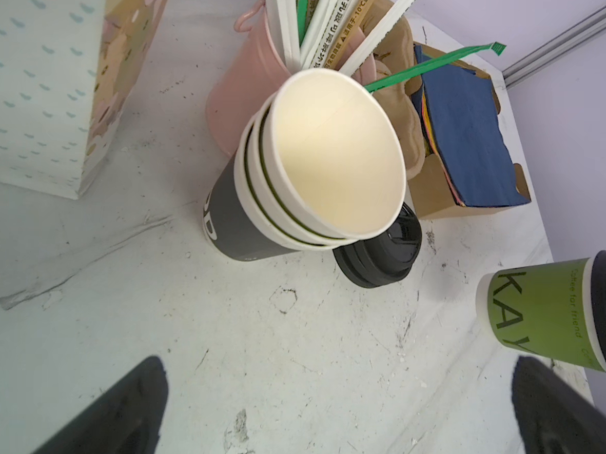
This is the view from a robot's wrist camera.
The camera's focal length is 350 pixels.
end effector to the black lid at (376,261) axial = 186 mm.
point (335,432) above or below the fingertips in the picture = Below.
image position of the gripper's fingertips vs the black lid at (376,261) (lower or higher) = Lower.
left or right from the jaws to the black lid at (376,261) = Right.
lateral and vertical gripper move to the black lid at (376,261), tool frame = 27 mm to the right / 113 mm down.
